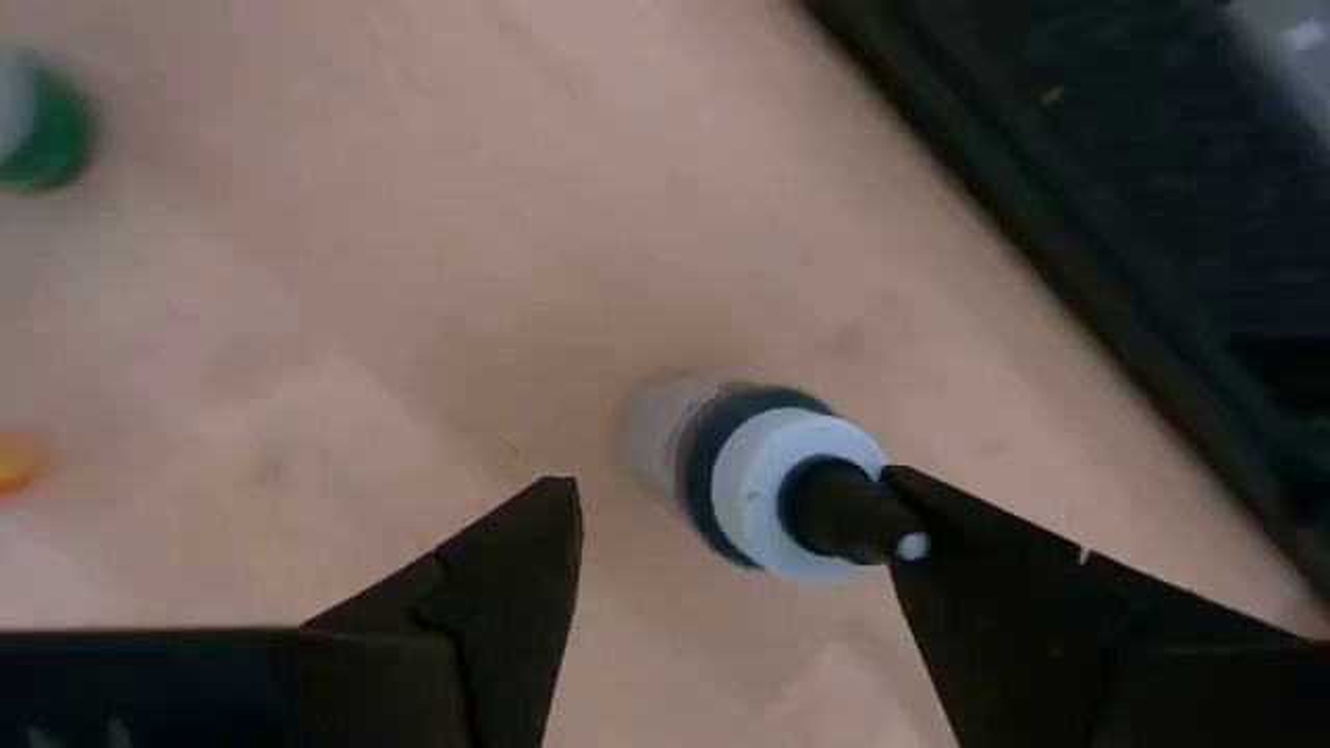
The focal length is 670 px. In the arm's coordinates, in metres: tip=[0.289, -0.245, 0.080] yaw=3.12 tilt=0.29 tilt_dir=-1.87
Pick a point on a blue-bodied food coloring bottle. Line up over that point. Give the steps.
Blue-bodied food coloring bottle: pixel (761, 472)
Spot straight below the gripper: (733, 490)
Offset right in the image ≈ 0.003 m
Offset up in the image ≈ 0.005 m
Image right, in the arm's axes = (cos(yaw), sin(yaw)) = (cos(3.12), sin(3.12)) = (-1.000, 0.022)
Image up, in the arm's axes = (-sin(yaw), cos(yaw)) = (-0.022, -1.000)
Move = offset right × image right + offset up × image up = 0.003 × (-1.000, 0.022) + 0.005 × (-0.022, -1.000) = (-0.003, -0.005) m
New position = tip + move = (0.289, -0.245) + (-0.003, -0.005) = (0.286, -0.250) m
Length of the move = √((-0.003)² + (-0.005)²) = 0.006 m
Lined up already (within 0.02 m)? 0.006 < 0.02, so yes
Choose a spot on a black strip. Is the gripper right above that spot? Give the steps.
Black strip: pixel (1104, 208)
Spot straight below the gripper: (733, 490)
Offset right in the image ≈ 0.113 m
Offset up in the image ≈ 0.058 m
Image right, in the arm's axes = (cos(yaw), sin(yaw)) = (cos(3.12), sin(3.12)) = (-1.000, 0.022)
Image up, in the arm's axes = (-sin(yaw), cos(yaw)) = (-0.022, -1.000)
Move = offset right × image right + offset up × image up = 0.113 × (-1.000, 0.022) + 0.058 × (-0.022, -1.000) = (-0.114, -0.056) m
New position = tip + move = (0.289, -0.245) + (-0.114, -0.056) = (0.175, -0.301) m
Length of the move = √((-0.114)² + (-0.056)²) = 0.127 m
Lined up (within 0.02 m)? 0.127 ≥ 0.02, so no
